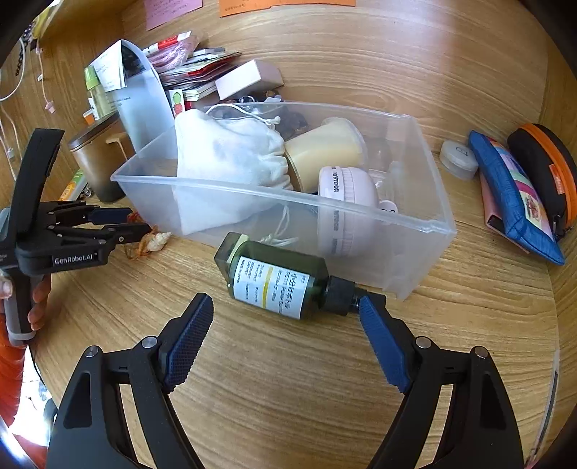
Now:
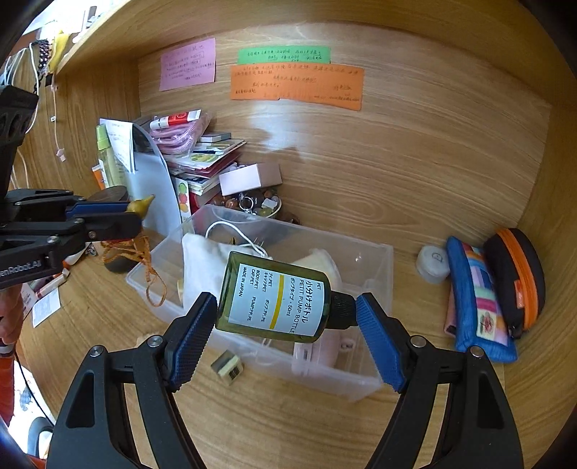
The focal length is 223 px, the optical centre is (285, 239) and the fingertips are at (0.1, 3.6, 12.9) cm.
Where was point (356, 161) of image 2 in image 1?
[360, 53]
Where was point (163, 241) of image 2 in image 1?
[156, 138]
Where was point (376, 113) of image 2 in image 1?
[374, 8]
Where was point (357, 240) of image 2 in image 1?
[376, 111]
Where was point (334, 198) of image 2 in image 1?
[341, 93]
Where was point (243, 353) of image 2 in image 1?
[253, 233]
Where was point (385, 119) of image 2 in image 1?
[385, 13]
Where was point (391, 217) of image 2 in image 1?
[406, 109]
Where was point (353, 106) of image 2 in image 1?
[349, 3]
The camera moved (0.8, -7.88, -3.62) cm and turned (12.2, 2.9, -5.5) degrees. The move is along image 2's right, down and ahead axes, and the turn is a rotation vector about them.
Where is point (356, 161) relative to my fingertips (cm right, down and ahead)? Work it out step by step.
Match in image 1: (360, 53)
Lens distortion: too large to triangulate
Depth ≈ 30.1 cm
Right of the camera ≈ 10.4 cm
Down from the camera ≈ -11.4 cm
Offset = (right, down, depth) - fingertips = (10.4, -11.4, 30.1) - (0.1, 3.6, 12.9) = (10.3, -15.0, 17.2) cm
Between the fingers? no
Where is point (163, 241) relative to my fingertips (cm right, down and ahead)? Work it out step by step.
Match in image 1: (156, 138)
Lens distortion: too large to triangulate
Depth ≈ 23.7 cm
Right of the camera ≈ -14.4 cm
Down from the camera ≈ 0.3 cm
Offset = (right, down, depth) - fingertips = (-14.4, 0.3, 23.7) - (0.1, 3.6, 12.9) = (-14.5, -3.3, 10.8) cm
Between the fingers? no
